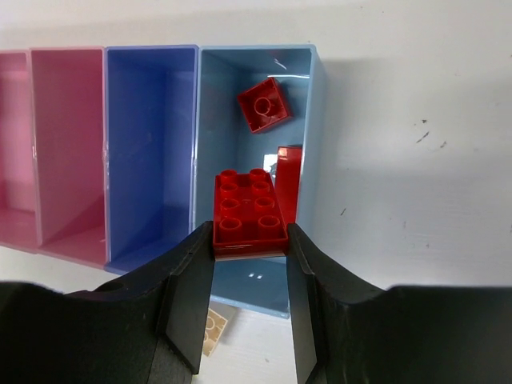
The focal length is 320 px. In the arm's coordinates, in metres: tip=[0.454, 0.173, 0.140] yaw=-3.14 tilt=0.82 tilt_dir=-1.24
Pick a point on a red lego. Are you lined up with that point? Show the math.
Red lego: at (264, 104)
Where the gripper would land if lowered straight down: (250, 230)
Error right in the image ≈ -0.028 m, ignoring height (the point only appears right of the landing spot because of the viewpoint)
Error up in the image ≈ 0.075 m
Image right, in the arm's axes = (cos(yaw), sin(yaw)) = (cos(-3.14), sin(-3.14)) = (-1.000, -0.002)
Image up, in the arm's axes = (-sin(yaw), cos(yaw)) = (0.002, -1.000)
Move = error right × image right + error up × image up = -0.028 × (-1.000, -0.002) + 0.075 × (0.002, -1.000) = (0.028, -0.075) m
New position = tip + move = (0.454, 0.173) + (0.028, -0.075) = (0.482, 0.098) m
Length of the move = √(0.028² + (-0.075)²) = 0.080 m
Lined up (within 0.02 m)? 0.080 ≥ 0.02, so no
